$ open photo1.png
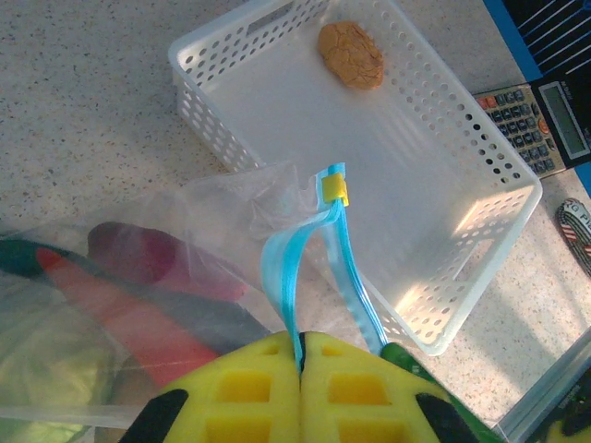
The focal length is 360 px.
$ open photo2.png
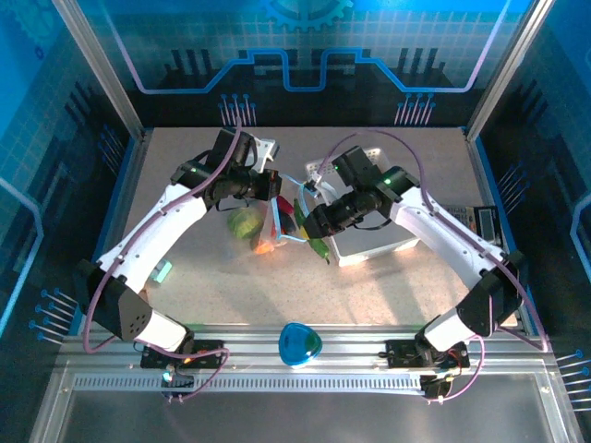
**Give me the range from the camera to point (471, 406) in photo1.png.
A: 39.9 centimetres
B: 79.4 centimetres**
A

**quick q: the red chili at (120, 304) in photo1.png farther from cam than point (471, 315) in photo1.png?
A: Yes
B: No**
B

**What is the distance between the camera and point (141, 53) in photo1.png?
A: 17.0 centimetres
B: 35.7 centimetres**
B

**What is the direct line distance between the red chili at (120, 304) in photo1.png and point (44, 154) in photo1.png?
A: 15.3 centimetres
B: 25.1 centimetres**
A

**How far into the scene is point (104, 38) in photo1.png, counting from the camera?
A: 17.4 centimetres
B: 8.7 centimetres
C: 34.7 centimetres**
C

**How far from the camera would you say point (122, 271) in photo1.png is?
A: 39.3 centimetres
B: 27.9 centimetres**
B

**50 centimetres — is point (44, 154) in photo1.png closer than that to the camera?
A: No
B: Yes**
B

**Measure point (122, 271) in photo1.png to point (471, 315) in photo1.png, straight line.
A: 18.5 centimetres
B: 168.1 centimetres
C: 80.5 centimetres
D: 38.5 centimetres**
D

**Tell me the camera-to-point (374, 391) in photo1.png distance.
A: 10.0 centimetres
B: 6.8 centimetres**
B

